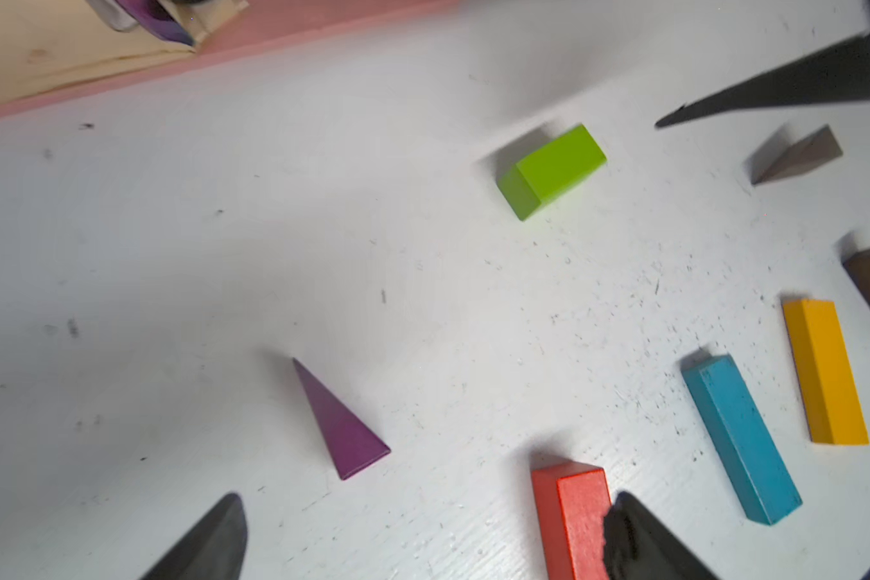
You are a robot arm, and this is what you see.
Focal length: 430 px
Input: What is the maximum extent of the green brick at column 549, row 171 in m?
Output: 0.067
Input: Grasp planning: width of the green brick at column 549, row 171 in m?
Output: 0.029
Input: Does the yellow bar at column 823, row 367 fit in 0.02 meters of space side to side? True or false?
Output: False.
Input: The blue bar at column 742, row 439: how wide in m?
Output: 0.032
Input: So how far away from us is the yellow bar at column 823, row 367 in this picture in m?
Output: 0.291
